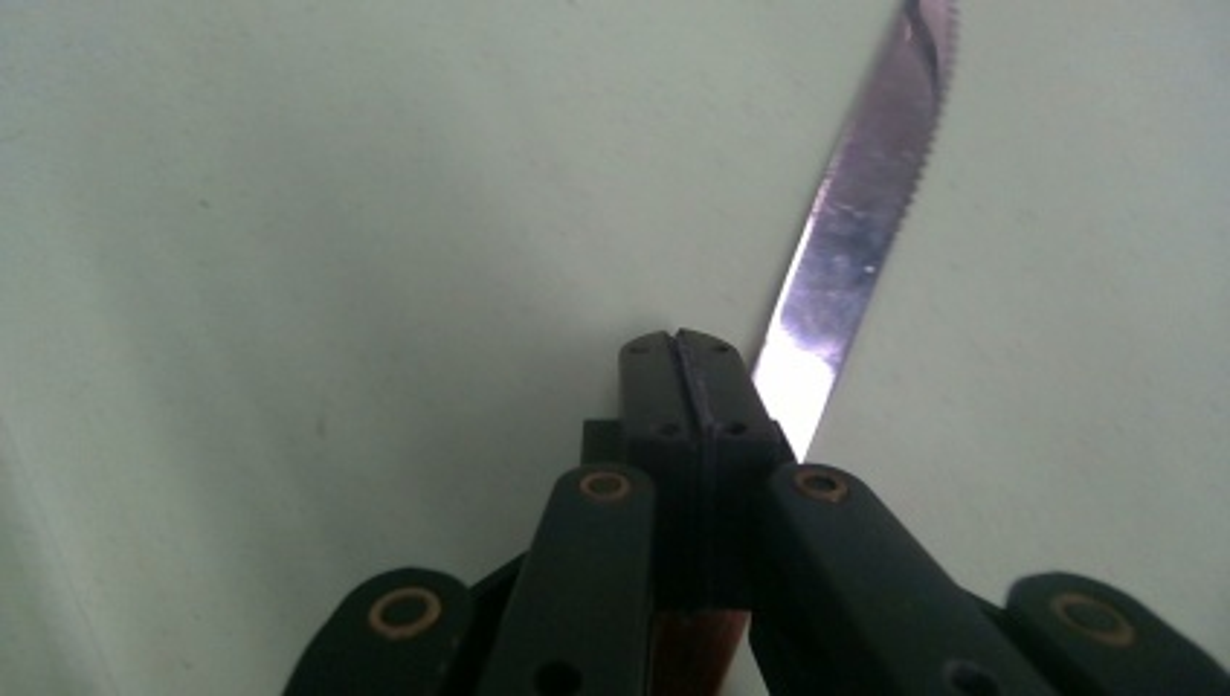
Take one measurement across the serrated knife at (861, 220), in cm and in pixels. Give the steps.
True size ≈ 1.5 cm
Edge pixels: (814, 201), (895, 234)
Apparent size = √((895 - 814)² + (234 - 201)²) = 87 px
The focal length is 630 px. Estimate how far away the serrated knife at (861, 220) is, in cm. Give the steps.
Depth = focal length × true size / apparent size = 630 × 1.5 / 87 = 10.9 cm
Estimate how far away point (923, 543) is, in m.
0.109
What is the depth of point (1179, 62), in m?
0.112
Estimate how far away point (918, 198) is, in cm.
11.3
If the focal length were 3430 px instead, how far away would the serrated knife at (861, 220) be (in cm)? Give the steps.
Depth = focal length × true size / apparent size = 3430 × 1.5 / 87 = 59.1 cm
